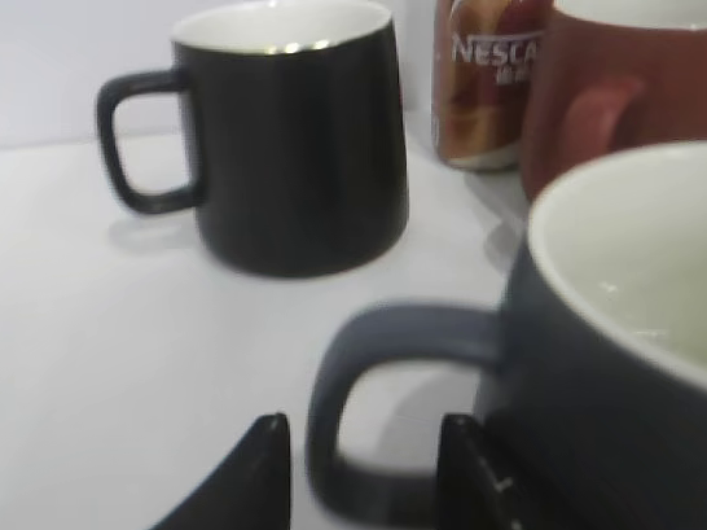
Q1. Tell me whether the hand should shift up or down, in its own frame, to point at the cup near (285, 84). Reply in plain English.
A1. In the gripper's own frame, pointing straight at the cup near (285, 84) requires the gripper to move up.

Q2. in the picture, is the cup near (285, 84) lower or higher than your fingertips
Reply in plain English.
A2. In the picture, the cup near (285, 84) appears higher than the fingertips.

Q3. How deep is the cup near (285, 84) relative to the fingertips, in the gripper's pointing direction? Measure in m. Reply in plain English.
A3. The fingertips would draw level with the cup near (285, 84) after a forward move of 0.115 m.

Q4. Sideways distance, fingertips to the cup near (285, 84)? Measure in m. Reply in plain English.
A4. The side-to-side move that centers the gripper on the cup near (285, 84) is 0.023 m to the left.

